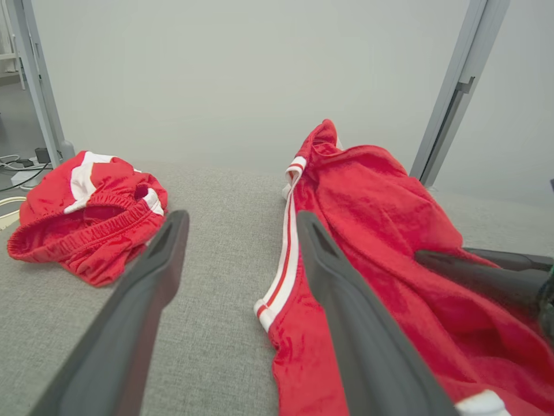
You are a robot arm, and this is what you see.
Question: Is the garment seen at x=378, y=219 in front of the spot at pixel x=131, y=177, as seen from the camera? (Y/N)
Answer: Y.

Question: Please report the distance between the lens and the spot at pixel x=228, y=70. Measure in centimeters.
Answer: 62.5 cm.

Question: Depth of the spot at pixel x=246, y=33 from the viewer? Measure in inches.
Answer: 23.1 in.

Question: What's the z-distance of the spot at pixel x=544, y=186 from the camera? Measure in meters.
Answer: 0.692 m.

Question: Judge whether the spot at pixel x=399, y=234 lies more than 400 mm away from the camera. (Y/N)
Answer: N.

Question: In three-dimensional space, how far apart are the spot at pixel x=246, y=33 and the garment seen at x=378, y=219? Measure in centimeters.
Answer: 53.5 cm.

